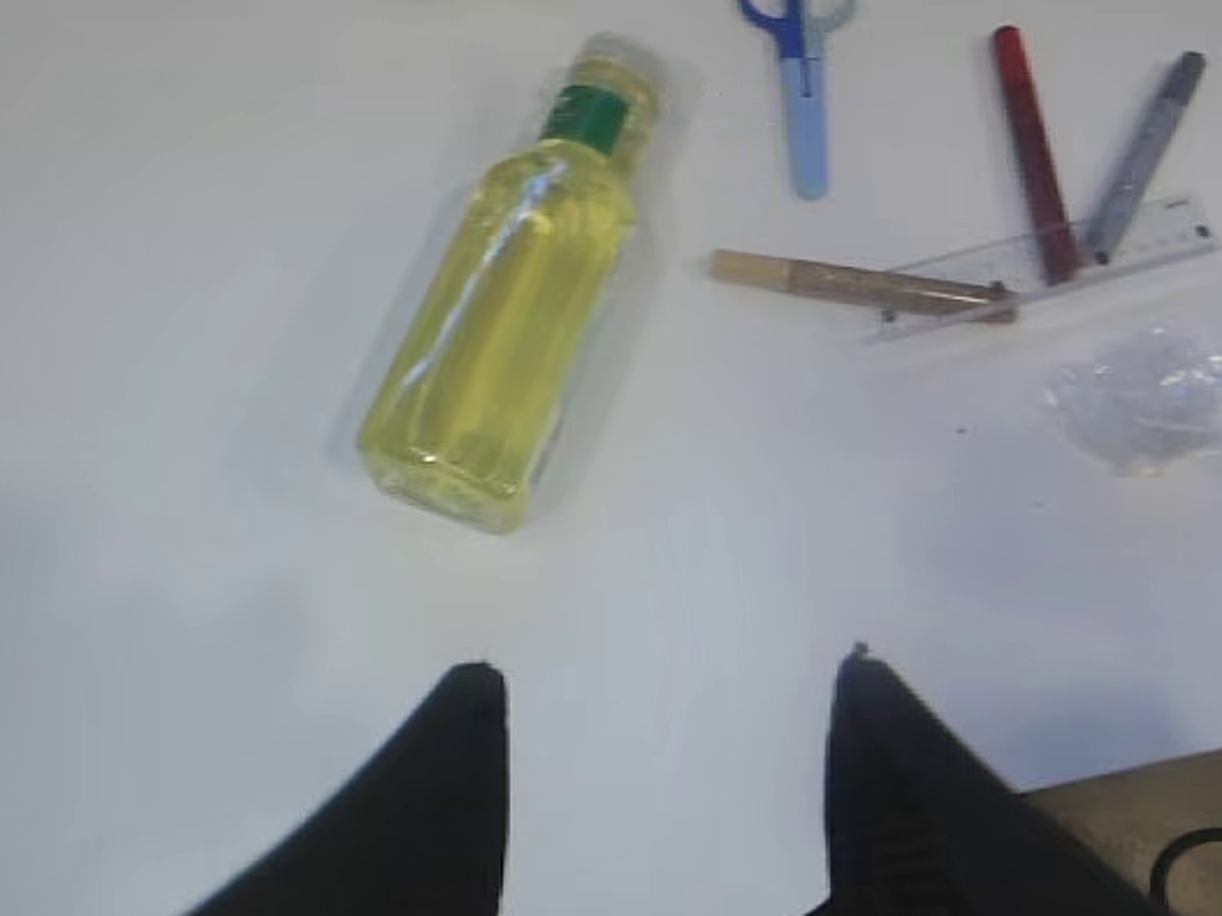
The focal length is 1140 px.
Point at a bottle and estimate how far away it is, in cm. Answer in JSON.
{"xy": [460, 425], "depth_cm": 38.3}
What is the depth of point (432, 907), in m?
0.09
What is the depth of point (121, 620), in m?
0.41
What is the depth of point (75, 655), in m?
0.40
